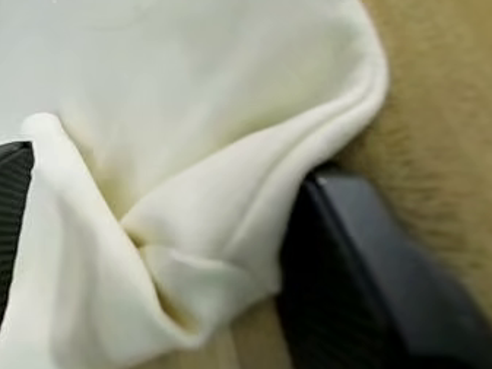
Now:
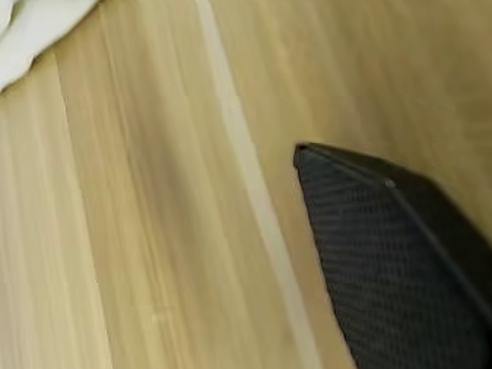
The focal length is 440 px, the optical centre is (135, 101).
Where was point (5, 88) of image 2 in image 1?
out of view
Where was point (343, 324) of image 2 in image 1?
on the gripper
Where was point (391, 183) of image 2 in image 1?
on the gripper
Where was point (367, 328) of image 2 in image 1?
on the gripper
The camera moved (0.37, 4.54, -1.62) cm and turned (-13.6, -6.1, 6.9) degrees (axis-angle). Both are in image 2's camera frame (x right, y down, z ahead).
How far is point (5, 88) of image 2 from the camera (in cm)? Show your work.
Match in image 1: out of view, so can't triangulate
Depth ≈ 25.3 cm
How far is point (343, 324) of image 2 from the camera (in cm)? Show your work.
Match in image 1: it moves with the camera, so can't triangulate
Depth ≈ 7.8 cm
